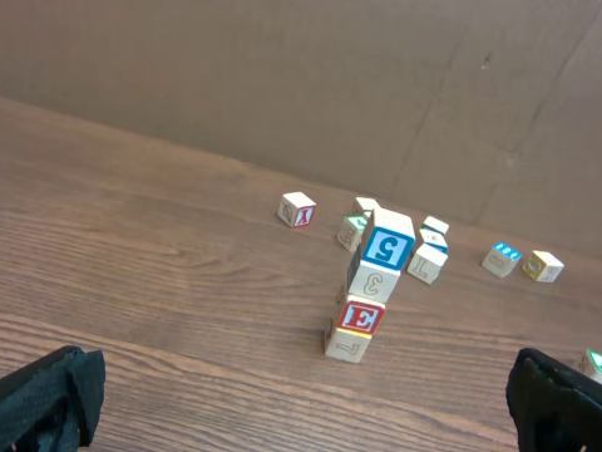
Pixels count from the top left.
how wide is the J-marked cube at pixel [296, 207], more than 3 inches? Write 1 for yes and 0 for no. 0
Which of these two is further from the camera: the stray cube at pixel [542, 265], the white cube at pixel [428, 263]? The stray cube
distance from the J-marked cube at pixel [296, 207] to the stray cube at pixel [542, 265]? About 13.0 inches
